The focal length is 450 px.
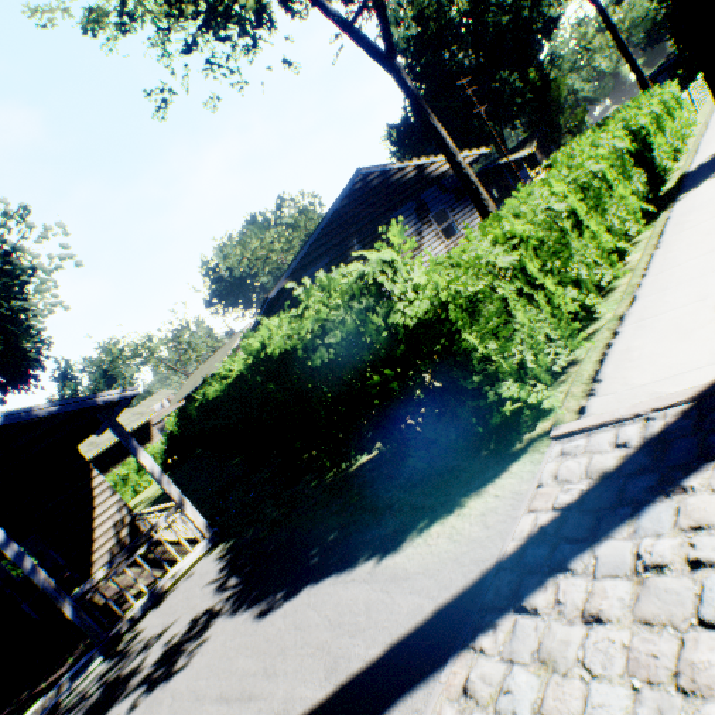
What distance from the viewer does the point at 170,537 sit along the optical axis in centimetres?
1201

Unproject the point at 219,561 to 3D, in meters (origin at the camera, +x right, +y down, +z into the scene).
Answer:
(-2.59, 3.89, 8.53)

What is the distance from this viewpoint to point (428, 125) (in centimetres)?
1756

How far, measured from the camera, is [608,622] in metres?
2.65

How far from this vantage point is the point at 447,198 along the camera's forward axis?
21.3 meters

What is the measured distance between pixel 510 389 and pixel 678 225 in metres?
6.32

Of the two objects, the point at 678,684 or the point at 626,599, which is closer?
the point at 678,684

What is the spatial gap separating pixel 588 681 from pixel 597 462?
2071 millimetres

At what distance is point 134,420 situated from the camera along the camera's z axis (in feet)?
143

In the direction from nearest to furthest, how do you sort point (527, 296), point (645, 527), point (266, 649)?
point (645, 527), point (266, 649), point (527, 296)

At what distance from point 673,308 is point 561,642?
465 cm

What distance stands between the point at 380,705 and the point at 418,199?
2031cm

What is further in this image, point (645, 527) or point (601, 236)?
point (601, 236)

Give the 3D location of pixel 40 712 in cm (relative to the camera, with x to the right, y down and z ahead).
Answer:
(-508, 573, 727)

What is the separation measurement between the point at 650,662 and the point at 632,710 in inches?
10.8

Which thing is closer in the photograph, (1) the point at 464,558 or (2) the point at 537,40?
(1) the point at 464,558

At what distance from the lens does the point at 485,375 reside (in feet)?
16.5

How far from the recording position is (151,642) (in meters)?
7.17

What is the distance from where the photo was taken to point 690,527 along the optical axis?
2831mm

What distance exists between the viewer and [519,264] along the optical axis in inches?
236

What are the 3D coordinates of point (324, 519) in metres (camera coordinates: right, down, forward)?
(-0.51, 2.59, 7.11)

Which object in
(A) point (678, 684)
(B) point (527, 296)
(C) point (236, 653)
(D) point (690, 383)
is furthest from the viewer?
(B) point (527, 296)

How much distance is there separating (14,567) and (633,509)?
34.8m
